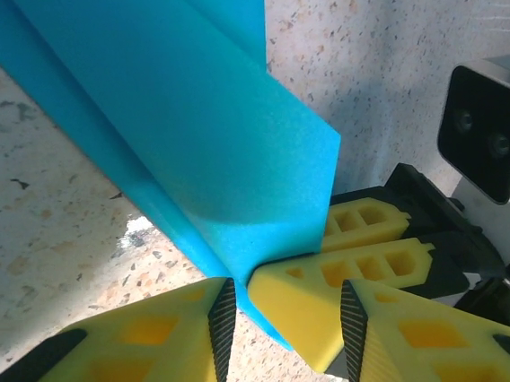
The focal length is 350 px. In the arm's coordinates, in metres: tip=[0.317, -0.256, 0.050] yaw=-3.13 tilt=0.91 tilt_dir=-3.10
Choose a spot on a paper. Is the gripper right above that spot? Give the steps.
Paper: pixel (204, 113)
Spot straight below the gripper: (214, 249)
Error right in the image ≈ -0.001 m
Error up in the image ≈ 0.046 m
Image right, in the arm's axes = (cos(yaw), sin(yaw)) = (cos(-3.13), sin(-3.13)) = (-1.000, -0.012)
Image up, in the arm's axes = (-sin(yaw), cos(yaw)) = (0.012, -1.000)
Move = error right · image right + error up · image up = -0.001 · (-1.000, -0.012) + 0.046 · (0.012, -1.000) = (0.002, -0.046) m
New position = tip + move = (0.317, -0.256) + (0.002, -0.046) = (0.319, -0.302) m
Length of the move = √(0.002² + (-0.046)²) = 0.046 m
Lined up (within 0.02 m)? 0.046 ≥ 0.02, so no
